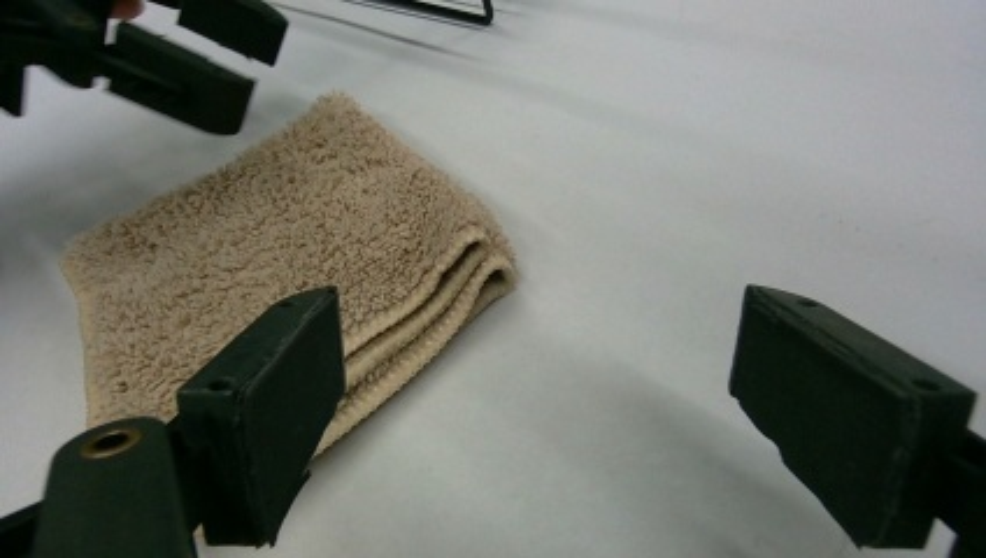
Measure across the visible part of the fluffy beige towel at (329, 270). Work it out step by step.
Real span: about 13.6 cm
Edges: (88, 406), (465, 194)
Apparent span = sqrt((465 - 88)^2 + (406 - 194)^2) = 433 px
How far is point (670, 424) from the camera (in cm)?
12.8
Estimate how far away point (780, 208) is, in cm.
15.8
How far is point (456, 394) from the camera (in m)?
0.146
